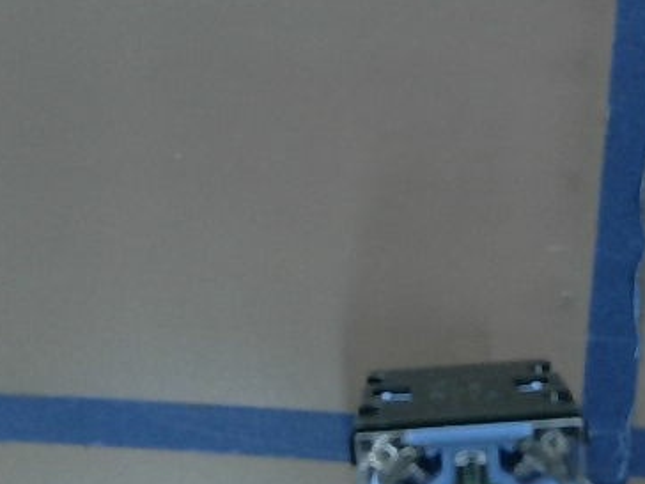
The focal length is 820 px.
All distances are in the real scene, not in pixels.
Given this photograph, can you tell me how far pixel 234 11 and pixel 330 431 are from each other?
79 millimetres

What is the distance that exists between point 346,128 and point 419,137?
13 mm

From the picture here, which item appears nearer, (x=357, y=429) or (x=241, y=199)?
(x=357, y=429)

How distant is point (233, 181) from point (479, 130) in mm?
46

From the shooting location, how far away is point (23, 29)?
0.518ft

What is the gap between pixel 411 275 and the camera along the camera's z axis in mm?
151

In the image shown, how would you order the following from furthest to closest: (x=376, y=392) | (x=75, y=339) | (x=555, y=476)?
(x=75, y=339), (x=376, y=392), (x=555, y=476)

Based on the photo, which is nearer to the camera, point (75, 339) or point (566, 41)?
point (566, 41)

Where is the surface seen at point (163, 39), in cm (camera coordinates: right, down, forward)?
(-2.8, -3.6, 15.4)

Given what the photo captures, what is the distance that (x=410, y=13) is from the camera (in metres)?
0.14

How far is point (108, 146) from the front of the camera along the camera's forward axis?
0.16m

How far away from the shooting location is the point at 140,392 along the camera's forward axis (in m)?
0.16

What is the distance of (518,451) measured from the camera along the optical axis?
0.12 m

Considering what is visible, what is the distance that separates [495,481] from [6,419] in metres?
0.10

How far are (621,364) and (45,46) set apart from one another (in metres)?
0.12

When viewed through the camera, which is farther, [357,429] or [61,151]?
[61,151]

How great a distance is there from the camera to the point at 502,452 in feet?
0.41

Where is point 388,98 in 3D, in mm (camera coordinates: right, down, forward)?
(12, -26, 148)

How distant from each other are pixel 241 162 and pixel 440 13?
0.04 metres

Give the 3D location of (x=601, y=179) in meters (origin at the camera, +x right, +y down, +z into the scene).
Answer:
(0.050, -0.011, 0.143)

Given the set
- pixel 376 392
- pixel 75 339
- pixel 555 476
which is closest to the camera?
pixel 555 476

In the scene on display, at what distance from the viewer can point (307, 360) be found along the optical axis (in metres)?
0.16

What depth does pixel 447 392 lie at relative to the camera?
0.14 meters
